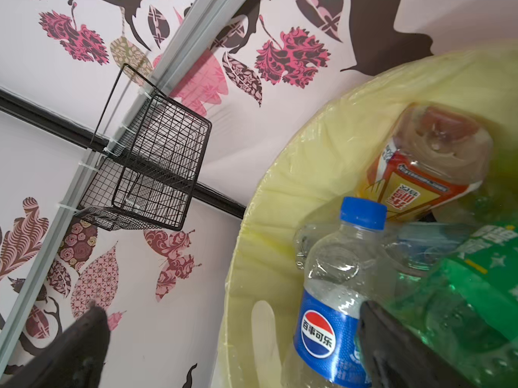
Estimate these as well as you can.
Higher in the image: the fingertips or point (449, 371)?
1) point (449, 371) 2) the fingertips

2) the fingertips

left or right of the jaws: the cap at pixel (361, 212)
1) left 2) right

2) right

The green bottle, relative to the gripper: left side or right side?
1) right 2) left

1) right

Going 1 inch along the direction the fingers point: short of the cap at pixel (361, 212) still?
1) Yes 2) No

1) Yes

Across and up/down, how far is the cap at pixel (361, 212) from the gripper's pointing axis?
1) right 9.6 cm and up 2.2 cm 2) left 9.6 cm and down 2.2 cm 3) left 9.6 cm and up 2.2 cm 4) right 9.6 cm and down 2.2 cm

4) right 9.6 cm and down 2.2 cm

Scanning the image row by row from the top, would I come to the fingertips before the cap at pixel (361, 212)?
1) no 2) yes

1) no

